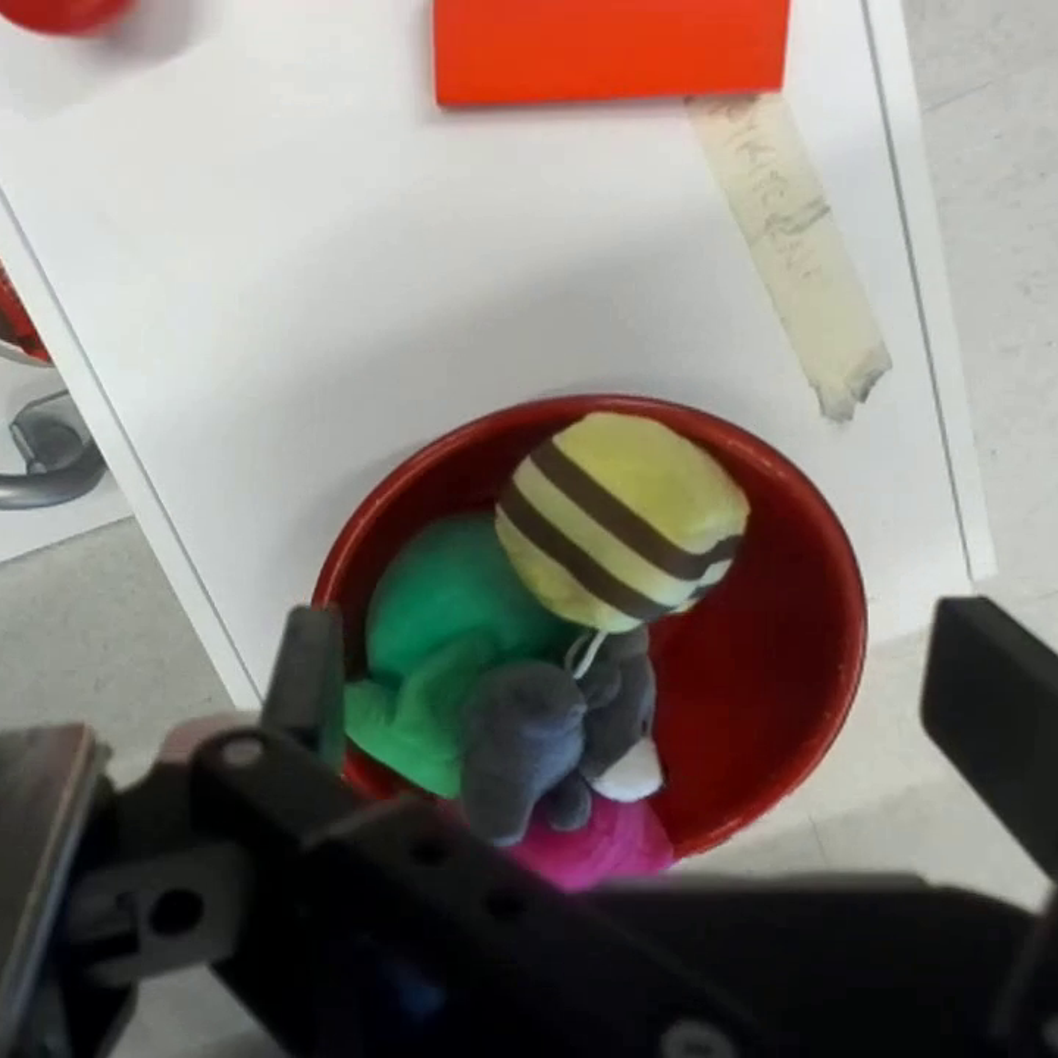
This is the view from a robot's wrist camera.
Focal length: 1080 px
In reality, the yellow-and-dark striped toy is 0.05 m wide.
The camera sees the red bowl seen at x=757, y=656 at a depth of 0.34 m.
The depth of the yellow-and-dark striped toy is 0.24 m.
